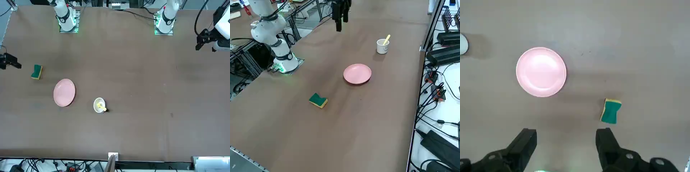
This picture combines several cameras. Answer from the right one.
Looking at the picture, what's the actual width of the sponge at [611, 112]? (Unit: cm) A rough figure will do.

Around 6 cm

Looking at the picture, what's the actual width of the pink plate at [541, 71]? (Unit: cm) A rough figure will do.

Around 20 cm

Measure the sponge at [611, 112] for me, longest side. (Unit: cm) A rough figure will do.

Around 10 cm

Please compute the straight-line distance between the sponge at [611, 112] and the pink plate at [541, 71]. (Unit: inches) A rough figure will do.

Around 13 in

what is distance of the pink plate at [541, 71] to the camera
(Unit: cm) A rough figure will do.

Around 57 cm

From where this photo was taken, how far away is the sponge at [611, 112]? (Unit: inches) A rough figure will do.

Around 23 in

